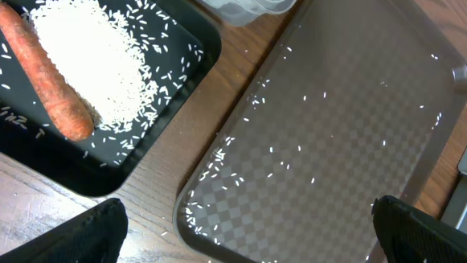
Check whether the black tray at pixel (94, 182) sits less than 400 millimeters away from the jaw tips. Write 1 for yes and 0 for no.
1
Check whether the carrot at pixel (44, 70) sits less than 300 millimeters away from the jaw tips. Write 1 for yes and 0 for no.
1
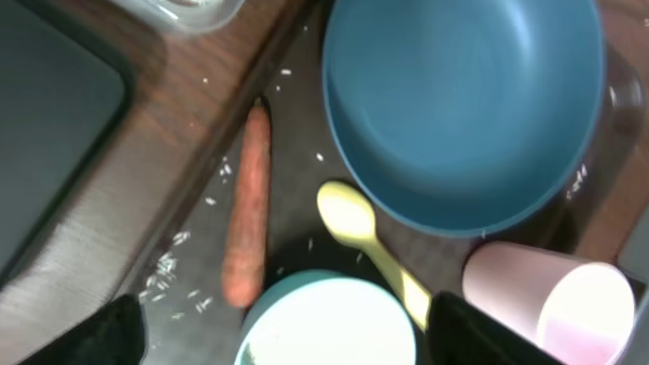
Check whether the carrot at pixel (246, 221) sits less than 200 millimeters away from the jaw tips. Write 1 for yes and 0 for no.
1
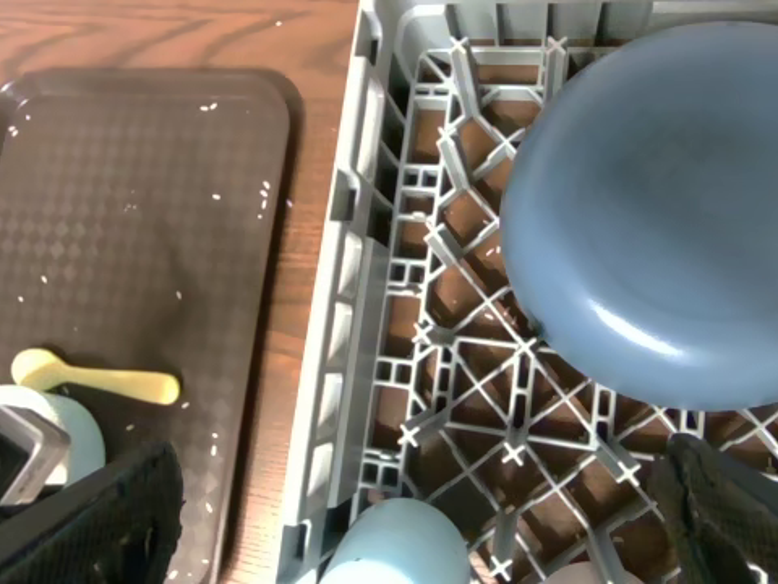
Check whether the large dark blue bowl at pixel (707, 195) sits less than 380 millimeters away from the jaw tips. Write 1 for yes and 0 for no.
1
